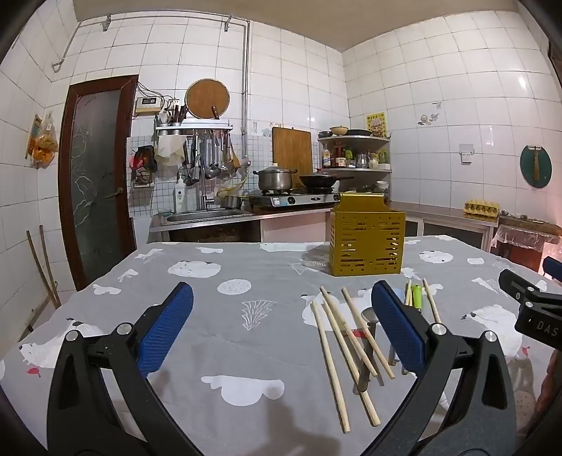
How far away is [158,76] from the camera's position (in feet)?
3.973

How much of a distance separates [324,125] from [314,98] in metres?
0.310

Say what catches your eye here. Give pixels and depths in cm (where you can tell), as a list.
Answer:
- metal spoon (370, 317)
- yellow perforated utensil holder (366, 239): 40.0 cm
- sink (206, 216)
- pot (276, 179): 146.3 cm
- corner shelf (355, 154): 207.1 cm

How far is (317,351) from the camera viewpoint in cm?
21.3

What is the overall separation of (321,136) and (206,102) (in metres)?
1.167

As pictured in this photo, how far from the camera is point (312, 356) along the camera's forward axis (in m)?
0.206

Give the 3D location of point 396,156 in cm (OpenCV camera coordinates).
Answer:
(115.0, -67.0, 188.4)

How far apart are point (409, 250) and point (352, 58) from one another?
2.661 meters

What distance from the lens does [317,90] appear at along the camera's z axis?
6.581 feet

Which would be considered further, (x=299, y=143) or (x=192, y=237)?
(x=299, y=143)

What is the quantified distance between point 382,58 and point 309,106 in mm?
1083

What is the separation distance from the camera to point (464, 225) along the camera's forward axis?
96.6cm

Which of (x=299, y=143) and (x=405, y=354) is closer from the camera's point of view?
(x=405, y=354)

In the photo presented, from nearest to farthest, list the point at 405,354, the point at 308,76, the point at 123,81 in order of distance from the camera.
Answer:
the point at 405,354 < the point at 123,81 < the point at 308,76

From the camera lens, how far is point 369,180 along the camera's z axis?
2139 millimetres

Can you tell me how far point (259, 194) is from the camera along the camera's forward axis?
5.109 feet

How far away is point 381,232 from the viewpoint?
0.395 metres

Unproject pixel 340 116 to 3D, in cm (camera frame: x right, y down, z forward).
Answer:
(68.1, -123.6, 222.1)
